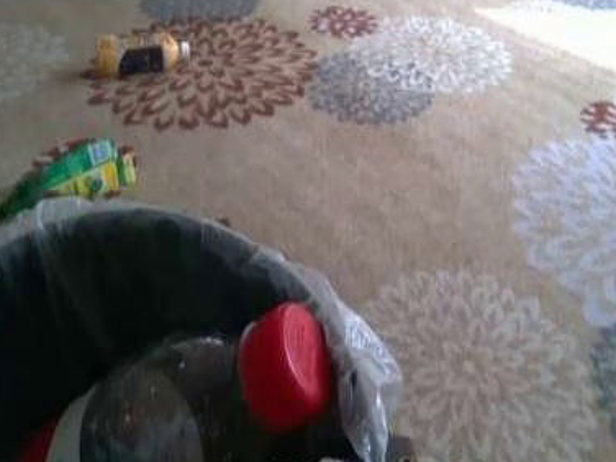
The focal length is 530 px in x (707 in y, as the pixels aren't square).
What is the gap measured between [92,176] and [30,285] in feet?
2.562

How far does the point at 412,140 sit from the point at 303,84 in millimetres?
313

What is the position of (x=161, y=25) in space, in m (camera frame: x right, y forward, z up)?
(-0.405, 1.550, 0.428)

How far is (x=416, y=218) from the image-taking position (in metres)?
0.936

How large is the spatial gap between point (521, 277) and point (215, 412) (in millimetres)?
745

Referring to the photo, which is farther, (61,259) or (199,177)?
(199,177)

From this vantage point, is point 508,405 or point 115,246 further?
point 508,405

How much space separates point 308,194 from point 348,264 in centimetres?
17.1

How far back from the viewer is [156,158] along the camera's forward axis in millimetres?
1070

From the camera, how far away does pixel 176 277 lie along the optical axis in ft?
0.720

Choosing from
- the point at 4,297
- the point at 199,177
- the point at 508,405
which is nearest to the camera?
the point at 4,297

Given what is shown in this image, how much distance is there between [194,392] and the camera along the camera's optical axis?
183mm

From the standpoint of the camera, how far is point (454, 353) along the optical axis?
0.722 metres

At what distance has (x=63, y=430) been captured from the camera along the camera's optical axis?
19.5cm

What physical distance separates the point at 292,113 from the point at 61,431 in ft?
3.396

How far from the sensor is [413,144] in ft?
3.648

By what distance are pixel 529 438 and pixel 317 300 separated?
53.5cm

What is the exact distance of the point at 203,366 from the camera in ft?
0.608

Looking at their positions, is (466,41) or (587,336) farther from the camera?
(466,41)

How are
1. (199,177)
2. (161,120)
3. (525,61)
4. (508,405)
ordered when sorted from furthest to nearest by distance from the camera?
1. (525,61)
2. (161,120)
3. (199,177)
4. (508,405)

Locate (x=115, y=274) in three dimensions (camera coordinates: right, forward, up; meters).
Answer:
(-0.079, 0.225, -0.014)

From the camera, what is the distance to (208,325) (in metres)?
0.218

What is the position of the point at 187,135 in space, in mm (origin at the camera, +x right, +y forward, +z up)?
(-245, 1133, 146)
